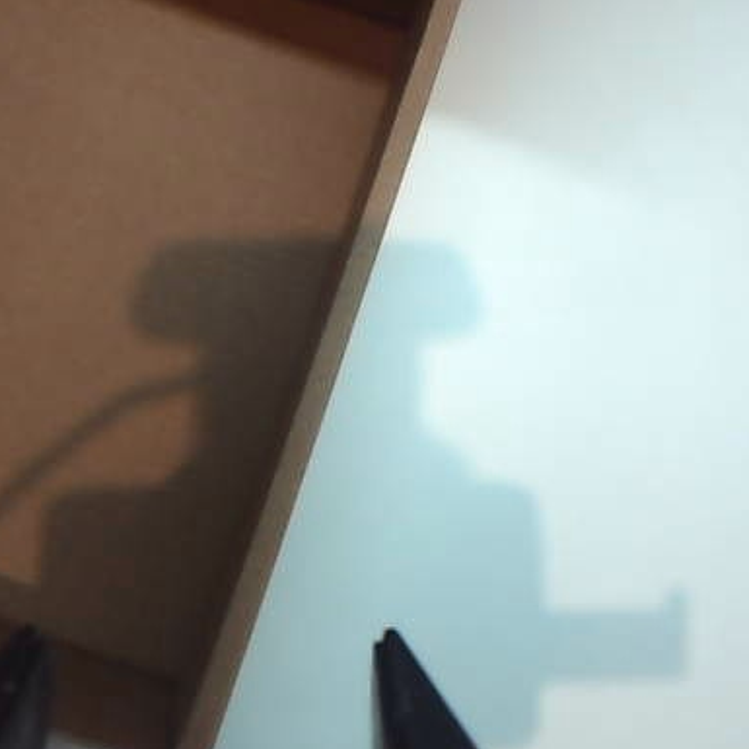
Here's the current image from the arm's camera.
> In the direction the gripper is pointing, how far off is the paper box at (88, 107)?
0.167 meters
> is it lined up with the paper box within 0.024 meters or not
Answer yes or no.
no
